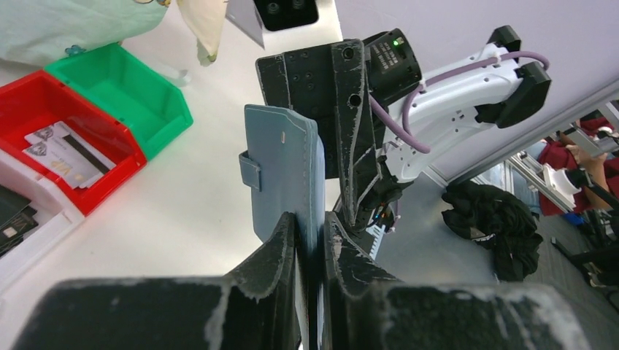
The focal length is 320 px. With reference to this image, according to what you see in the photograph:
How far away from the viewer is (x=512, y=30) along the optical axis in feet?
1.288

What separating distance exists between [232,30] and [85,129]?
1.538 feet

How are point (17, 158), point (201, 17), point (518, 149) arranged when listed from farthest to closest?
point (518, 149)
point (201, 17)
point (17, 158)

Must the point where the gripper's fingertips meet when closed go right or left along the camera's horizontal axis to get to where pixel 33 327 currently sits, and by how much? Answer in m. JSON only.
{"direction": "left", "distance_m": 0.026}

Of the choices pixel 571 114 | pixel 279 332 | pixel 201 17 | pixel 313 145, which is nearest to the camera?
pixel 279 332

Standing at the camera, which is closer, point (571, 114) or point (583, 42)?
point (583, 42)

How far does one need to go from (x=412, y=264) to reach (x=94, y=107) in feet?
2.224

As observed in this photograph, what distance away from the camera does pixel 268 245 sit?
99 millimetres

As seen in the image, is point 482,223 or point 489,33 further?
point 482,223

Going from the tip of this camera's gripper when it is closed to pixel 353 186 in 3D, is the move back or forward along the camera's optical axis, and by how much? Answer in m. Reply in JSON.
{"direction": "forward", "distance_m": 0.060}

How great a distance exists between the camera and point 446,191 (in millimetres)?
941

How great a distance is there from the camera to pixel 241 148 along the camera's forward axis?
641 mm

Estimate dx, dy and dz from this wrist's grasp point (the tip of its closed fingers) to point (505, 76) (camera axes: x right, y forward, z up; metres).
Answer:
(0.231, 0.227, 0.139)

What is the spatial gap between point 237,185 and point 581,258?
3.883m

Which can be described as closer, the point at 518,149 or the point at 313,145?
the point at 313,145

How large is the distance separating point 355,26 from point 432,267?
627 millimetres

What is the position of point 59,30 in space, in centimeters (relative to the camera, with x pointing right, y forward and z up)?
(-34.8, 42.6, 19.9)

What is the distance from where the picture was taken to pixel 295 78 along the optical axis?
0.717 ft

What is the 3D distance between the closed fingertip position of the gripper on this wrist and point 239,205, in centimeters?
44.9

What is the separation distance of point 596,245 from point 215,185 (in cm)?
463.3

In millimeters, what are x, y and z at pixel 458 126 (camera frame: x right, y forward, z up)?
(223, 485, 77)

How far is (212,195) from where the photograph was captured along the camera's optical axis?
559 mm

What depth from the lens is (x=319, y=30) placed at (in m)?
0.228

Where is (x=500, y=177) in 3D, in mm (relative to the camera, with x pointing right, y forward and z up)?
(692, 1168, -6)

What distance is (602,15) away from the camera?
609 millimetres

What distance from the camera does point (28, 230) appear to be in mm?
401

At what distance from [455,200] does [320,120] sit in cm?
75.6
